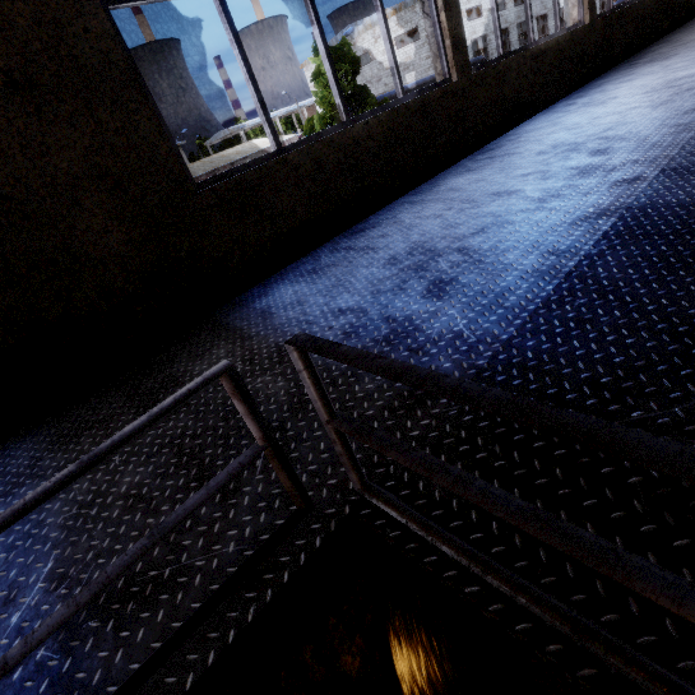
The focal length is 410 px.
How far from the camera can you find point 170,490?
5.75ft

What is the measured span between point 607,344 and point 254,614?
5.02ft

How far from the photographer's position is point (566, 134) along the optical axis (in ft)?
14.9

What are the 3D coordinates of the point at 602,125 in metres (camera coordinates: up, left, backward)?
(2.44, -2.79, -4.34)

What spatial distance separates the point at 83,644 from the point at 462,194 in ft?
13.4

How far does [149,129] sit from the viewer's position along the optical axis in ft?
9.54

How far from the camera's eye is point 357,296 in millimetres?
2758

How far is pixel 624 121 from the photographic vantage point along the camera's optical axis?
4.18 metres

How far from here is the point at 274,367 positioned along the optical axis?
2323 millimetres

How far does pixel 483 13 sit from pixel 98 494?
51588 millimetres

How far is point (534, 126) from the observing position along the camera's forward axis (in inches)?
216

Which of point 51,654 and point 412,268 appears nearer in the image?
point 51,654

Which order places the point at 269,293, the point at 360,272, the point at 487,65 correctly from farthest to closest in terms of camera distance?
the point at 487,65 > the point at 269,293 > the point at 360,272

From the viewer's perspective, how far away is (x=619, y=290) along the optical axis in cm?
185

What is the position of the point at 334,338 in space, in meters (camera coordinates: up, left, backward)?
(0.06, 0.08, -2.37)

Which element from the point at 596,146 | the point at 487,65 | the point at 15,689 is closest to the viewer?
the point at 15,689

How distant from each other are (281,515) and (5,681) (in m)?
0.92

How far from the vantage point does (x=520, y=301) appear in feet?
6.69

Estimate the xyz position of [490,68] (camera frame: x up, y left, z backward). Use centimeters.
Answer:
(377, -192, -530)

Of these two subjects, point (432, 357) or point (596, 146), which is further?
point (596, 146)

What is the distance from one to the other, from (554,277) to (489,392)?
5.84 ft

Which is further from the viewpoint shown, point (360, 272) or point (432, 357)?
point (360, 272)

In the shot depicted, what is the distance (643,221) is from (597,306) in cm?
93
